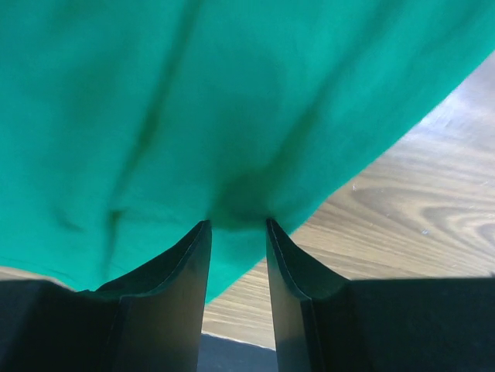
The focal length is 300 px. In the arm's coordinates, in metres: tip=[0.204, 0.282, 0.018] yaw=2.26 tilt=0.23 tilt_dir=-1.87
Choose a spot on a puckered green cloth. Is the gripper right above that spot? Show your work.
Puckered green cloth: pixel (193, 101)
Going straight down, the gripper lands at: (238, 222)
Gap right in the image ≈ -0.015 m
Gap up in the image ≈ 0.063 m
Image right, in the arm's axes = (cos(yaw), sin(yaw)) = (cos(2.26), sin(2.26)) = (-0.636, 0.772)
Image up, in the arm's axes = (-sin(yaw), cos(yaw)) = (-0.772, -0.636)
Move = gap right · image right + gap up · image up = -0.015 · (-0.636, 0.772) + 0.063 · (-0.772, -0.636) = (-0.039, -0.052) m
Goal = tip + move = (0.204, 0.282) + (-0.039, -0.052) = (0.165, 0.230) m
Distance to move = √((-0.039)² + (-0.052)²) = 0.065 m
Lined up (within 0.02 m)? 0.065 ≥ 0.02, so no
